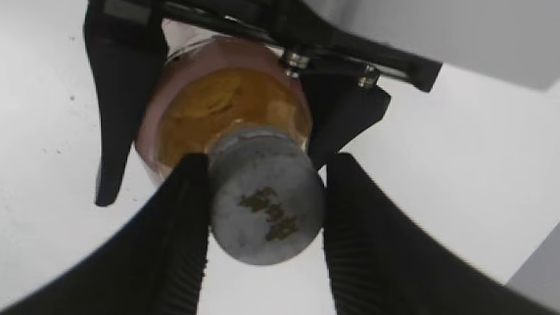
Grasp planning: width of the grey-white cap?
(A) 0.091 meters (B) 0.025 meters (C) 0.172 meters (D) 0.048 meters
(B) 0.025 meters

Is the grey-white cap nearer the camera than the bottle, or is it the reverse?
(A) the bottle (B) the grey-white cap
(B) the grey-white cap

